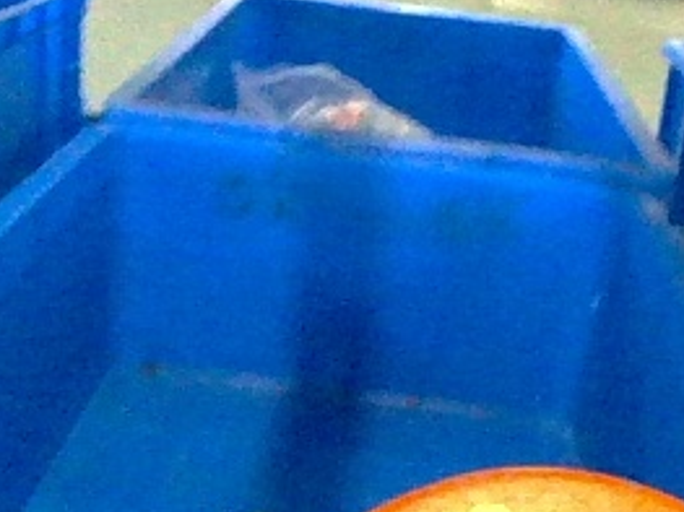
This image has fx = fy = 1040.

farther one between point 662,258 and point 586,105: Point 586,105.
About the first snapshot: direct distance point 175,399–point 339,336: 0.11m.
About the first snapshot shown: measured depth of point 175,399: 0.63m.
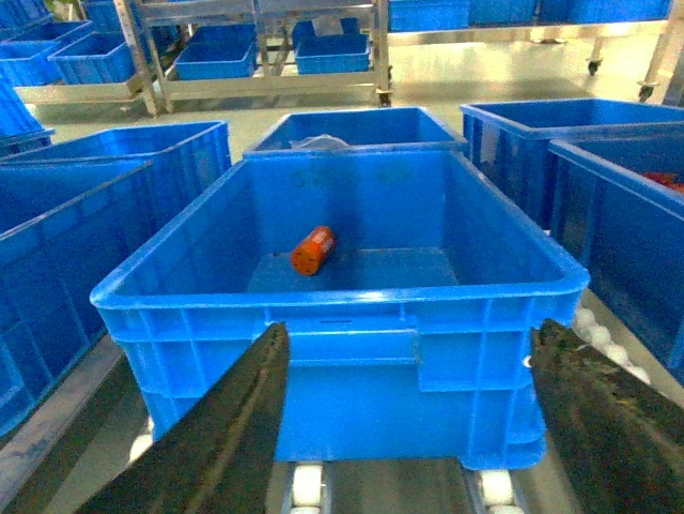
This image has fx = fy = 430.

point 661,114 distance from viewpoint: 0.82m.
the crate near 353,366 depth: 0.28m.
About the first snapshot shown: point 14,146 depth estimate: 0.89m.
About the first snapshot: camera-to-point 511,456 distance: 0.61m.
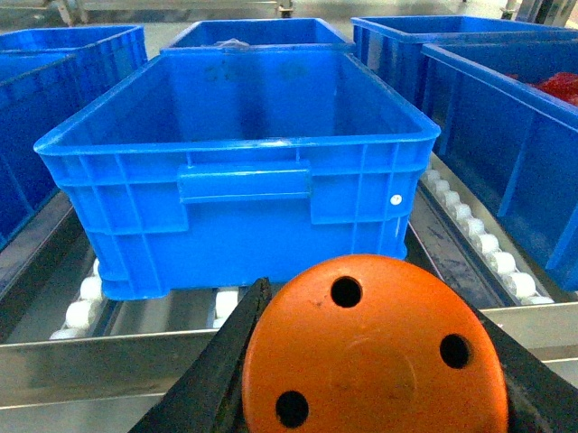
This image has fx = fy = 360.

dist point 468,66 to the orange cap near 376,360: 0.56m.
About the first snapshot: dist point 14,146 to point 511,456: 0.52m.
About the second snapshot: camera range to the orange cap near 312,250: 0.60m.
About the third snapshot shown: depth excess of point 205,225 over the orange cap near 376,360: 0.25m.
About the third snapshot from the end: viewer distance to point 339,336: 0.64m.
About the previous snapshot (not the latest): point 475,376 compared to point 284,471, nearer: Point 475,376.
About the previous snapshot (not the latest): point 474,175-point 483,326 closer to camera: Point 483,326.
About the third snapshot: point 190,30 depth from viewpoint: 0.85m.
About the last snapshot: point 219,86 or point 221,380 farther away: Point 219,86.
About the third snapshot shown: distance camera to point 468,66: 0.50m.
